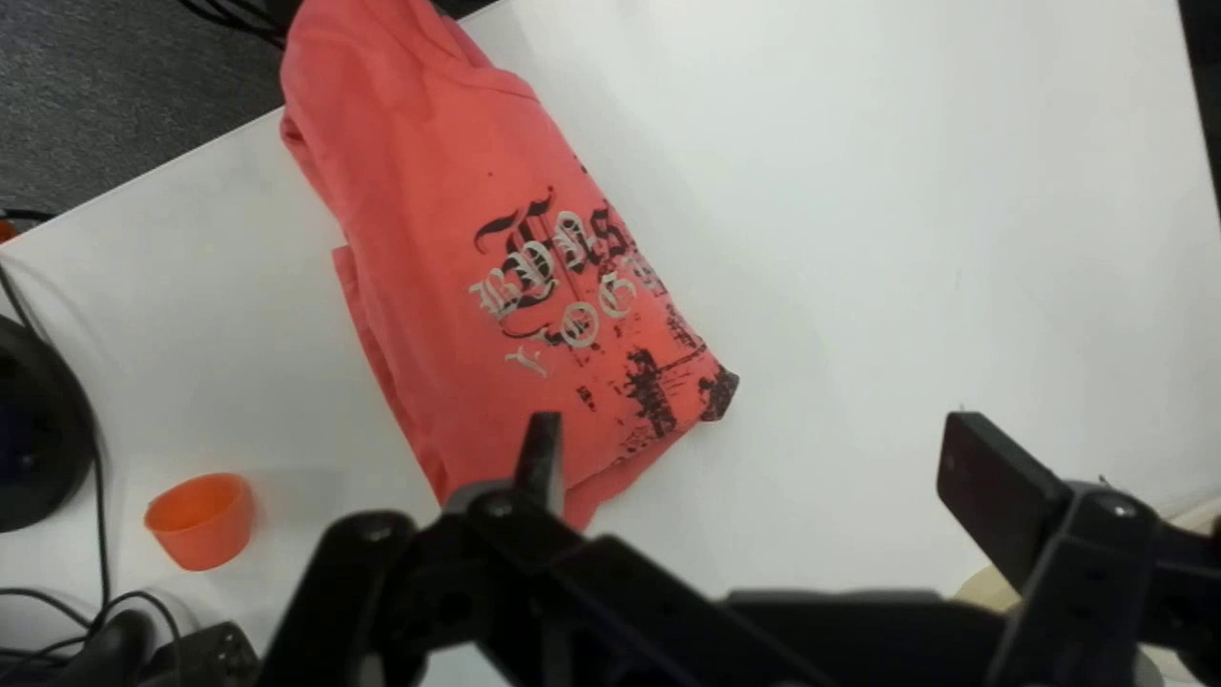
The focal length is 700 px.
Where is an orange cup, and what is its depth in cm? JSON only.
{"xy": [201, 516], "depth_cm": 46.2}
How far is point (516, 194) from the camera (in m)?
0.390
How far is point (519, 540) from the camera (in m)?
0.107
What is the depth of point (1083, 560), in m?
0.094
